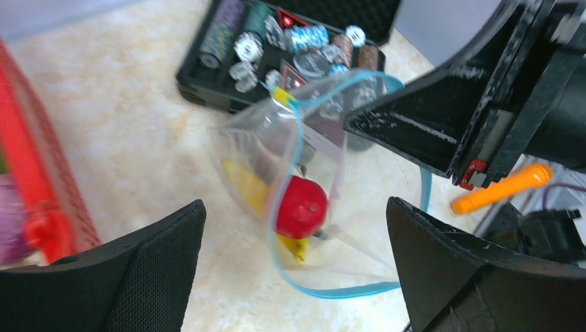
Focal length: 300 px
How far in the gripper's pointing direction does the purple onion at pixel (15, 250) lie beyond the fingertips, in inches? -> Close to 0.6 inches.
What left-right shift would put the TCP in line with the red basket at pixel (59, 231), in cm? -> Estimate: 13.2 centimetres left.
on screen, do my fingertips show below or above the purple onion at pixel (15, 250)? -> The fingertips appear above the purple onion at pixel (15, 250) in the image.
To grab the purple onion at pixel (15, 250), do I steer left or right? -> Left, I think.
